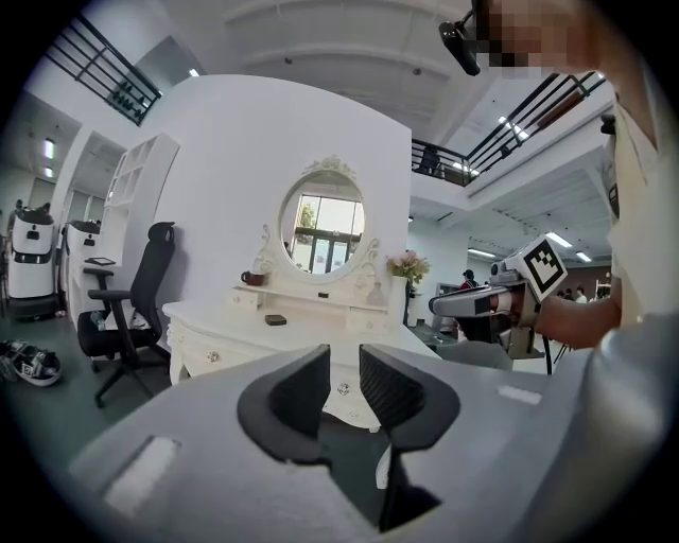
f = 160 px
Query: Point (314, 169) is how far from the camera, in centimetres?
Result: 81.1 cm.
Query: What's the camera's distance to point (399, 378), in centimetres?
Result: 6.7 cm.
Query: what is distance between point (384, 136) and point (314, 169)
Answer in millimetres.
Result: 530 mm.
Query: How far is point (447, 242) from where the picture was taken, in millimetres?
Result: 3754 mm.
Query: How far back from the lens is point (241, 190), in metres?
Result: 0.832 m.
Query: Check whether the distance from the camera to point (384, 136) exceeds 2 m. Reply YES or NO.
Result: NO.
